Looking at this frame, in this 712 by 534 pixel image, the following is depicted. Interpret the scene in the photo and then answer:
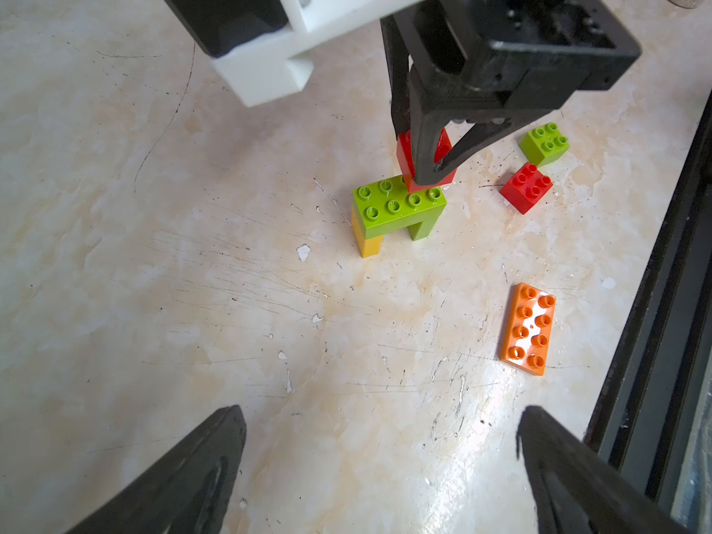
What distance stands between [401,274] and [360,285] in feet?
0.12

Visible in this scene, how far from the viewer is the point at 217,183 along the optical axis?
279mm

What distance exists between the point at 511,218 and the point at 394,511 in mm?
241

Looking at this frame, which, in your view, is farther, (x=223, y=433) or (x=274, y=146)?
(x=274, y=146)

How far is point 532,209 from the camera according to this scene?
27.6 centimetres

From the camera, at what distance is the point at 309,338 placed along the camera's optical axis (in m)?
0.24

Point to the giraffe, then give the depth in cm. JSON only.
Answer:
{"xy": [395, 210], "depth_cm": 20.7}

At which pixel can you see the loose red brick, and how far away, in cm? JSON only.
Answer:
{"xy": [527, 186], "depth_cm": 26.3}

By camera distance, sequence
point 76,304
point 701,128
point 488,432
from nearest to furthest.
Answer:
point 488,432 < point 76,304 < point 701,128

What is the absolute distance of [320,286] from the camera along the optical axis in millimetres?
252

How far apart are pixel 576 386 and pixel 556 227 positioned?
5.17 inches

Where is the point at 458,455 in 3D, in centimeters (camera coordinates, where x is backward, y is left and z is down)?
(-21.6, -7.5, 12.7)

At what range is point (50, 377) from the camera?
23.1cm

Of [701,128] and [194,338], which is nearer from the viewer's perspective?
[194,338]

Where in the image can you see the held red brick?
[443,145]

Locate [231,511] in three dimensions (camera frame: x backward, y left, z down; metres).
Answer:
(-0.208, 0.081, 0.150)

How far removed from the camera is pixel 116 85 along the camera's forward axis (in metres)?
0.31

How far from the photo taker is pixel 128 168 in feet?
0.93

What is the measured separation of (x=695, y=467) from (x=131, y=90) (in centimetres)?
57.4

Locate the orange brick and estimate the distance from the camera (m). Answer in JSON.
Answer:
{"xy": [528, 334], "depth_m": 0.229}

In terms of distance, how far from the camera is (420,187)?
0.626 feet
